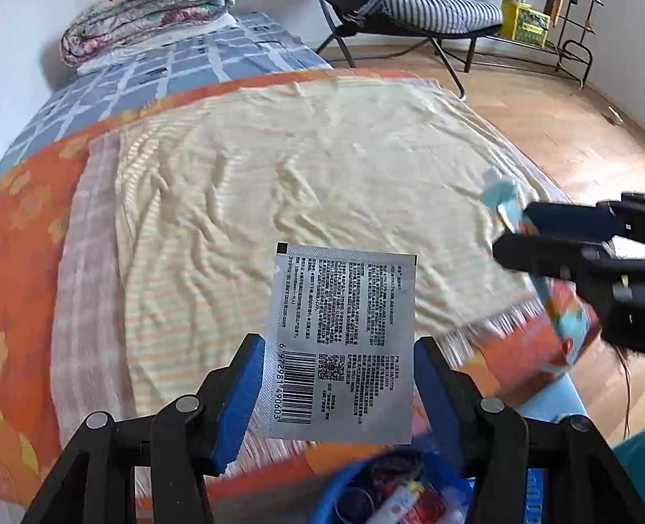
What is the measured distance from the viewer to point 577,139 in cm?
110.7

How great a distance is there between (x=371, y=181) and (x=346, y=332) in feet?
0.830

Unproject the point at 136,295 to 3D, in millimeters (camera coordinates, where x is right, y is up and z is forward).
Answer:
(-164, -30, 249)

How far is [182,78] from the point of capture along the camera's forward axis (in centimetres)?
64.6

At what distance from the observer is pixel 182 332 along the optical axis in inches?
9.19

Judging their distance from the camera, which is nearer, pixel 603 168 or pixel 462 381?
pixel 462 381

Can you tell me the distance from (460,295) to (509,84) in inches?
72.98

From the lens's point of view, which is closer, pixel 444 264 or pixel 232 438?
pixel 232 438

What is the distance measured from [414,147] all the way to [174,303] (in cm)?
33.9

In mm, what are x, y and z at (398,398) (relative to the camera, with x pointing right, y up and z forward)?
(28, -52, 112)

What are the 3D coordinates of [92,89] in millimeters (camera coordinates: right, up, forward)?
(-730, 536, 708)

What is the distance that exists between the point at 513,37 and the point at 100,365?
7.708 feet

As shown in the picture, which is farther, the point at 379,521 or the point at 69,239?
the point at 379,521

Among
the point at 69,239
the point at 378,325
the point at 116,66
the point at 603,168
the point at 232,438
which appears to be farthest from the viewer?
the point at 603,168

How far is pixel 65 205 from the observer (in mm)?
341

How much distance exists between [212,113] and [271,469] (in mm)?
458

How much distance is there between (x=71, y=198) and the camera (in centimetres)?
34.9

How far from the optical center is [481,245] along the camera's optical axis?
0.960 ft

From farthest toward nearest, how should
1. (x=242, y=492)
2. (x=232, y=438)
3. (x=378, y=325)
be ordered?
(x=242, y=492), (x=378, y=325), (x=232, y=438)

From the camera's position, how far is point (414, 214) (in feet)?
1.029

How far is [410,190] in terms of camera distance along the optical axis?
33.6 centimetres

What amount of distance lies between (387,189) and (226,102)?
306 mm

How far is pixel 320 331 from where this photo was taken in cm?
12.2
